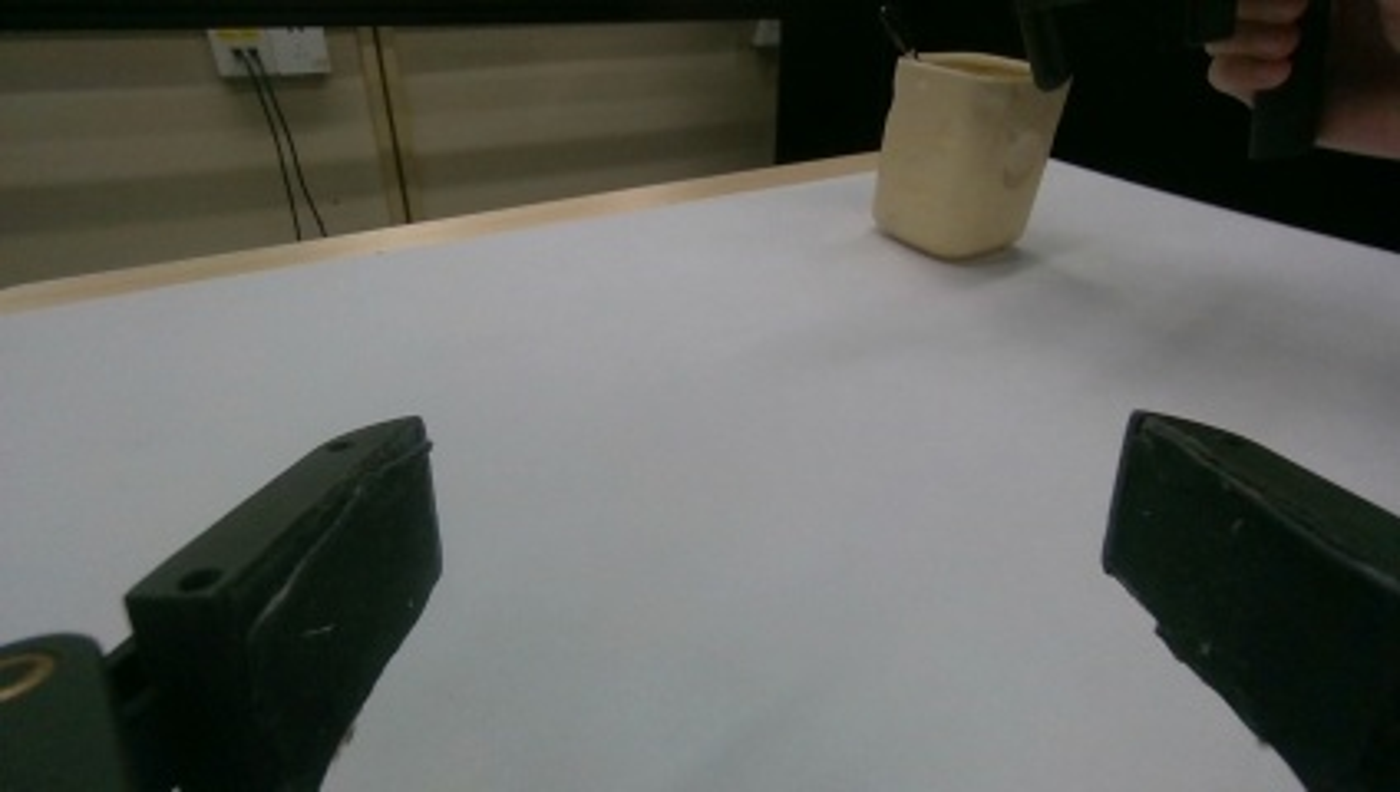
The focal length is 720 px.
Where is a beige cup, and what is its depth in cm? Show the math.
Position in the image: (975, 120)
Endpoints: (885, 140), (1041, 171)
Apparent size = sqrt((1041 - 885)^2 + (171 - 140)^2) = 159 px
Real size ≈ 9.5 cm
Depth = focal length * real size / apparent size = 720 * 9.5 / 159 = 43.0 cm
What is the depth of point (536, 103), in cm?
155.3
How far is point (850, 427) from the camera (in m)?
0.297
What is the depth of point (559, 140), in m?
1.623
